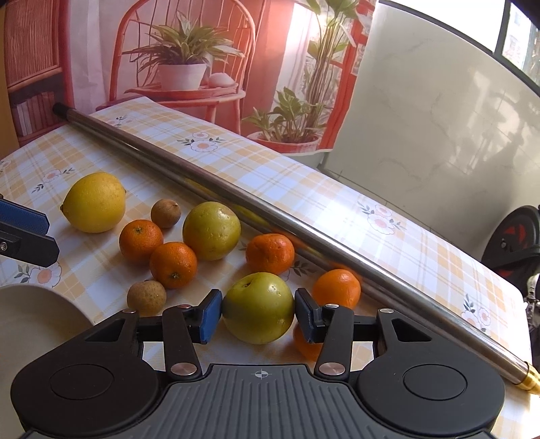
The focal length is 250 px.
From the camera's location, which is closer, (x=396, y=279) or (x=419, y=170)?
(x=396, y=279)

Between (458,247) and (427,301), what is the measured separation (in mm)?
1312

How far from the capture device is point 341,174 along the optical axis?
1.256 metres

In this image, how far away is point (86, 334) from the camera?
0.065 meters

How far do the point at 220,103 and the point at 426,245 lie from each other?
0.695 m

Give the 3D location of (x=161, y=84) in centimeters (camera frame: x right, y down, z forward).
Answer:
(-27.4, -42.9, 58.1)

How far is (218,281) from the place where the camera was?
19.9 centimetres

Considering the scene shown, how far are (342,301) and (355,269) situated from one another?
35 mm

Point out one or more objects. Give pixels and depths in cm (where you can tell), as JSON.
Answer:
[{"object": "green apple", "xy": [258, 307], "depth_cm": 12.3}, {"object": "white plate", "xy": [30, 324]}]

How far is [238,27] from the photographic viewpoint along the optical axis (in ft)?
1.778

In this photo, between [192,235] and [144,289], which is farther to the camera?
[192,235]

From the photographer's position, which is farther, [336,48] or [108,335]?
[336,48]

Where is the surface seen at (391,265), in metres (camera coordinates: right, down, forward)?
(0.141, 0.031, 0.240)

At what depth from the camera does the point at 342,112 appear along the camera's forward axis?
949mm

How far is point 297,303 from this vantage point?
0.127m

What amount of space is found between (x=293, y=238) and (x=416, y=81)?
1133mm

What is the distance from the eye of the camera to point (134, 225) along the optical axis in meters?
0.185

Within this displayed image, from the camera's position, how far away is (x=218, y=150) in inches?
13.73
